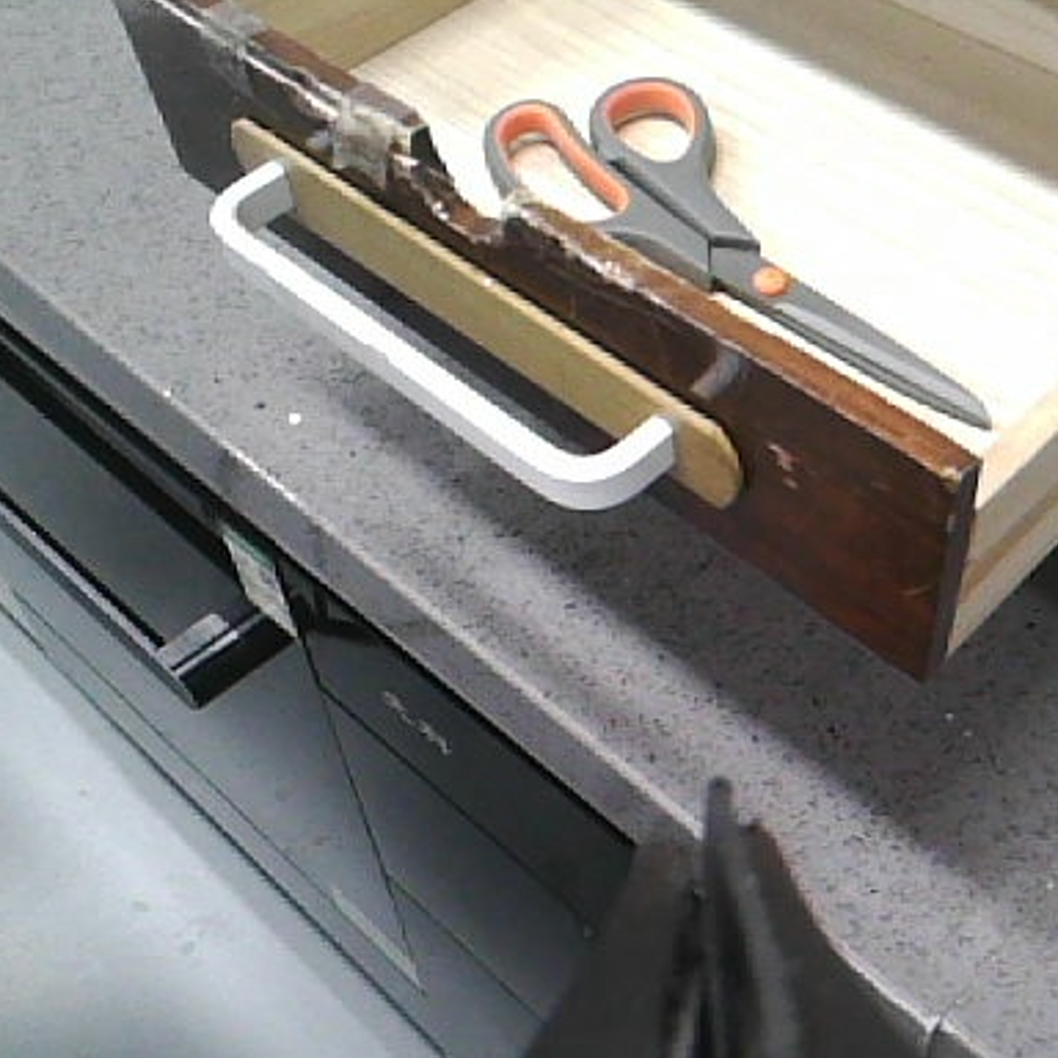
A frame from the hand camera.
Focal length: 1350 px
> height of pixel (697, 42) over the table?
~12.4 cm.
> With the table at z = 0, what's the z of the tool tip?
~27.1 cm.
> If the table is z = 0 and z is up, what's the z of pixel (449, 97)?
~11.9 cm.
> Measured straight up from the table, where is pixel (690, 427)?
~15.3 cm.
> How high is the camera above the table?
~38.1 cm.
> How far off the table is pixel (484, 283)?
~15.7 cm.
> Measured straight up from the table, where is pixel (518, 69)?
~12.0 cm.
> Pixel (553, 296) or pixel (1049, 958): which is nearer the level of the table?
Pixel (1049, 958).
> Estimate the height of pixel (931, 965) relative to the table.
~0.0 cm.
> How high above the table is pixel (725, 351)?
~18.1 cm.
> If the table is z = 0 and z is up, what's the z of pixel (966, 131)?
~12.6 cm.
